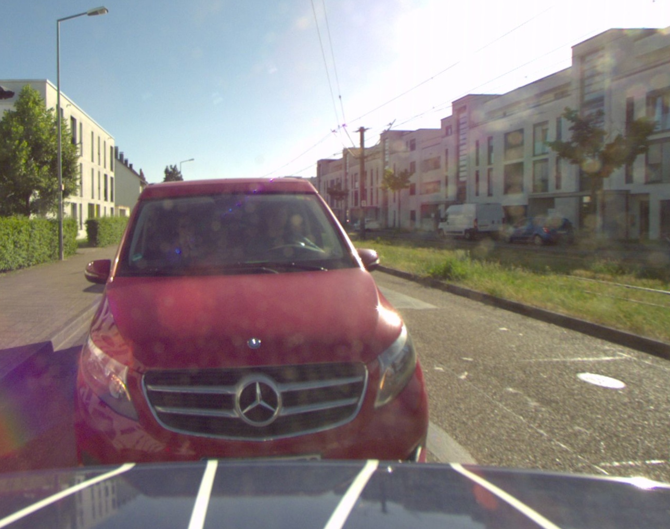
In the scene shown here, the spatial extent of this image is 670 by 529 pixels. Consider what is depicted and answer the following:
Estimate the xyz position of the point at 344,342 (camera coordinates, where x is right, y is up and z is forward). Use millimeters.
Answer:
(-2, -387, 2507)

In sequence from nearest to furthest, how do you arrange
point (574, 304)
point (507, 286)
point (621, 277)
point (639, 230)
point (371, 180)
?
point (574, 304) → point (507, 286) → point (621, 277) → point (639, 230) → point (371, 180)

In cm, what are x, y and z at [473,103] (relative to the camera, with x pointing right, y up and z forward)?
(1201, 1543, 4875)

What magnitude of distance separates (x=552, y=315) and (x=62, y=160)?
15.9 m

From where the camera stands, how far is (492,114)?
1945 inches

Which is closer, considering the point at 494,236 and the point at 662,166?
the point at 662,166

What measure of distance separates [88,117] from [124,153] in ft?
120

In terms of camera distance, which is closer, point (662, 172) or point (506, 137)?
point (662, 172)

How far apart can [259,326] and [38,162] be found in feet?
53.0

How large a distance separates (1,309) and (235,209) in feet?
20.4

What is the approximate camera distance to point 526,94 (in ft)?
144

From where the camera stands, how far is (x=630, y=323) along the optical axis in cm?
684

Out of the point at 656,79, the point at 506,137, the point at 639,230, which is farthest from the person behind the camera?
the point at 506,137

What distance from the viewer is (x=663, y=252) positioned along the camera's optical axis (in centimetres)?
2467

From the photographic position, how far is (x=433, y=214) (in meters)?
49.8

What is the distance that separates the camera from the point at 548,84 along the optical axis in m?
41.4

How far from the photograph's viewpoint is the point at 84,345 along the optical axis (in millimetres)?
2382

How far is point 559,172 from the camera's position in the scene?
3904 cm

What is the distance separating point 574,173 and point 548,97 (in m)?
9.22

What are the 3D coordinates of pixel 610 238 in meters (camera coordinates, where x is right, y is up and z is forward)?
(14.45, 1.66, 31.41)

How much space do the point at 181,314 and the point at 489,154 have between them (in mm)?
47262

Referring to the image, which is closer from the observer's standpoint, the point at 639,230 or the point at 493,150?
the point at 639,230

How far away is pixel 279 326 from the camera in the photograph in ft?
8.22
